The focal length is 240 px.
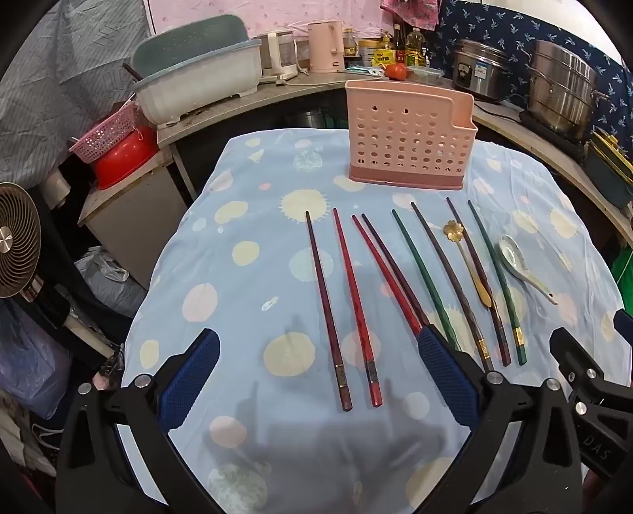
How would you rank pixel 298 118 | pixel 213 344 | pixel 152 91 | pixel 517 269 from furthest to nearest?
1. pixel 298 118
2. pixel 152 91
3. pixel 517 269
4. pixel 213 344

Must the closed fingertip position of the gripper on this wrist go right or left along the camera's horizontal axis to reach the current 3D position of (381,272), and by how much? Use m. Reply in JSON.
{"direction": "right", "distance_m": 0.067}

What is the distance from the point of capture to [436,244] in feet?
0.86

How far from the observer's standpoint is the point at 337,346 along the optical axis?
0.20 meters

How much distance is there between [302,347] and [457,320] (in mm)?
152

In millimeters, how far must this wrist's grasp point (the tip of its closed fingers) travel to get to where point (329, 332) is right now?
91

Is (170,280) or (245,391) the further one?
(170,280)

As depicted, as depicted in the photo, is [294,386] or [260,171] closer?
[294,386]

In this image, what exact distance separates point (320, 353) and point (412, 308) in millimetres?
97

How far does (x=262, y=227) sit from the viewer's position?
12.02 inches

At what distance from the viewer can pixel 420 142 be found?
0.926 feet

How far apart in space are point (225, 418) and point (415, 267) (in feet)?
0.79

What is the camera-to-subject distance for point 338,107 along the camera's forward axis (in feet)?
2.91

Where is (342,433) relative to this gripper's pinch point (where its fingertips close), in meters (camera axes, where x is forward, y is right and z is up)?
(0.024, 0.020, -0.104)

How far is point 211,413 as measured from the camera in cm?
16.5

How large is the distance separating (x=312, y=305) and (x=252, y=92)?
73.2cm

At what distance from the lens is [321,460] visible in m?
0.14

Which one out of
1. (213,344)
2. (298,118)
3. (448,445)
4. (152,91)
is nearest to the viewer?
(213,344)

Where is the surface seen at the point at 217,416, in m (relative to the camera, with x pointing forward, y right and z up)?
(0.164, -0.086, -0.137)

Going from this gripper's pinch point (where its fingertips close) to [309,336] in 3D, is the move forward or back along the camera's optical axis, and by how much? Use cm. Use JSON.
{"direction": "forward", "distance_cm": 8.3}

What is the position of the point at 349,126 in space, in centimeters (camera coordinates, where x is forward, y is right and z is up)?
(29.8, 4.5, 17.8)

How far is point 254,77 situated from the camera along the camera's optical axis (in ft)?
1.92

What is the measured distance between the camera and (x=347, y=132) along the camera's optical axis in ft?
1.44

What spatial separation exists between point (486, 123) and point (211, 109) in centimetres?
80.7

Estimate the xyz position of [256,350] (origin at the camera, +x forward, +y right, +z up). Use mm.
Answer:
(207, -56, -85)

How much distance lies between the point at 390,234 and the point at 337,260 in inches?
2.92

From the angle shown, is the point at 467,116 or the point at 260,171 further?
the point at 260,171
